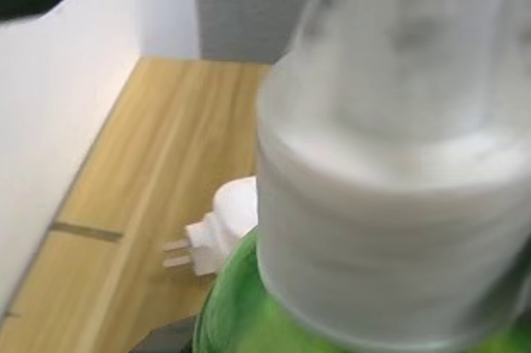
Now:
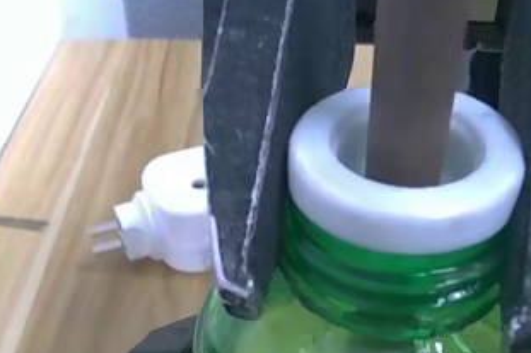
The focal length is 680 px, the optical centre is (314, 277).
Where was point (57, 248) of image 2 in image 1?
[130, 259]
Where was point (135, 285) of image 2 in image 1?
[201, 299]
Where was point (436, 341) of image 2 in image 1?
moved
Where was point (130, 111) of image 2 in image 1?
[203, 132]
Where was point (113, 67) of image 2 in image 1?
[188, 87]
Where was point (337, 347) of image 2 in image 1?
moved
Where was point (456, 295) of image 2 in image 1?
moved
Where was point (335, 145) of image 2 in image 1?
moved
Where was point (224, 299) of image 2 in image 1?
on the gripper
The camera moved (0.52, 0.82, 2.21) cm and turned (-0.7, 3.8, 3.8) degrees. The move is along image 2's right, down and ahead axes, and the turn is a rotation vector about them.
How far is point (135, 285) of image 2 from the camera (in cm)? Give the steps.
Match in image 1: (201, 299)
Lens distortion: small
Without the rotation = (201, 299) rotated by (0.7, -3.8, -3.8) degrees = (156, 300)
Parallax in x = 156 - 135 = 21 px
Pixels from centre = 156 - 314 = -158 px
Depth = (focal length × move right - pixels from centre × move ahead) / parallax = (680 × 0.52 - (-158) × 2.21) / 21 = (353.6 - (-349.18)) / 21 = 702.78 / 21 = 33.5 cm
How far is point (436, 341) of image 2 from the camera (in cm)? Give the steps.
Match in image 1: it moved, so can't triangulate
Depth by eye ≈ 6.4 cm
